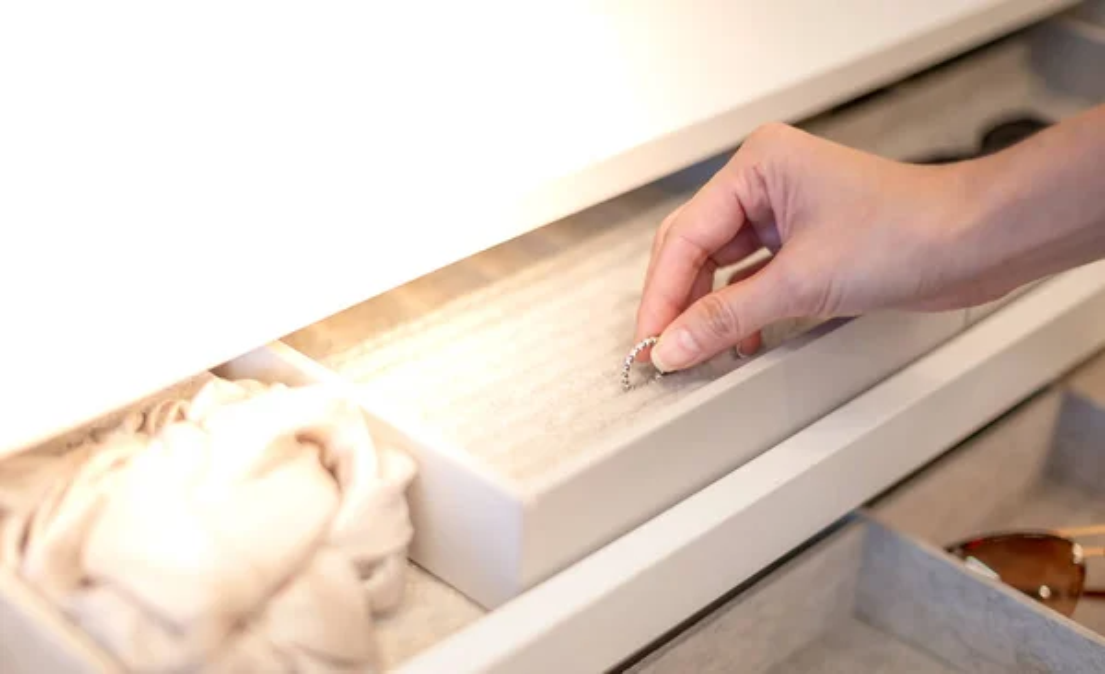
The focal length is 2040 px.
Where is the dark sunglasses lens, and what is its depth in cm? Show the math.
Position in the image: (1030, 566)
Opposite edges: (953, 546), (1081, 584)
Size in the image = √((1081 - 953)² + (584 - 546)²) = 134 px
Actual size ≈ 5.3 cm
Distance from the camera = focal length × actual size / size in the image = 2040 × 5.3 / 134 = 80.7 cm
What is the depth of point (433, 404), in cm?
71.4
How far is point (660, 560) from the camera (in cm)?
68.1
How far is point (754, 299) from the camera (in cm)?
72.6
